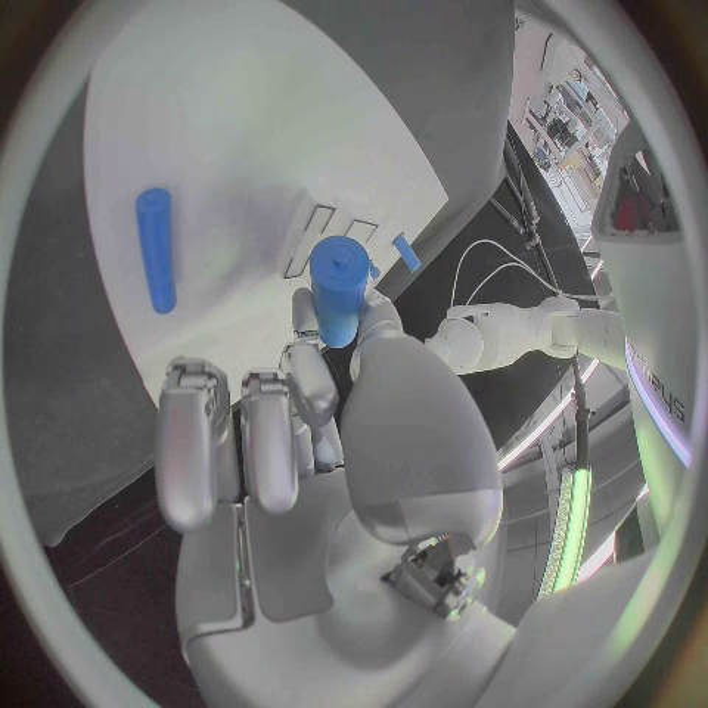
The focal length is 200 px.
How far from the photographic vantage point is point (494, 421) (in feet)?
3.01

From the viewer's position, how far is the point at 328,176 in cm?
10.8

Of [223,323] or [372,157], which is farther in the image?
[223,323]

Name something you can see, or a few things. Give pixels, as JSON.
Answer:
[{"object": "blue peg", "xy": [155, 247]}]

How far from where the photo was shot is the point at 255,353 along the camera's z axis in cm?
24.5

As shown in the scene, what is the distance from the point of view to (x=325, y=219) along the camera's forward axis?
122 mm

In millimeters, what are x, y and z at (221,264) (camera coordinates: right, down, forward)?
(-78, -44, 105)

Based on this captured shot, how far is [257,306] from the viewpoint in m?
0.17

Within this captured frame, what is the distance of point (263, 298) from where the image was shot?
0.548ft

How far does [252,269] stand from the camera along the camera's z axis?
0.13 meters

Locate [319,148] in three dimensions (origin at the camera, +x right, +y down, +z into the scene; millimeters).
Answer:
(-15, -91, 87)

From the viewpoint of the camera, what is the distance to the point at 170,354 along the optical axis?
0.12 metres

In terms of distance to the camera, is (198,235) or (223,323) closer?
(198,235)

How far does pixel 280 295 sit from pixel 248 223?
0.292ft

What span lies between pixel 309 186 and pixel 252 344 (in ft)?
0.53

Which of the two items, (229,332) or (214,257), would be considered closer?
(214,257)

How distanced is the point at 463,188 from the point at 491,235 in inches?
16.86

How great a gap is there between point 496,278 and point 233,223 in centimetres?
82.3
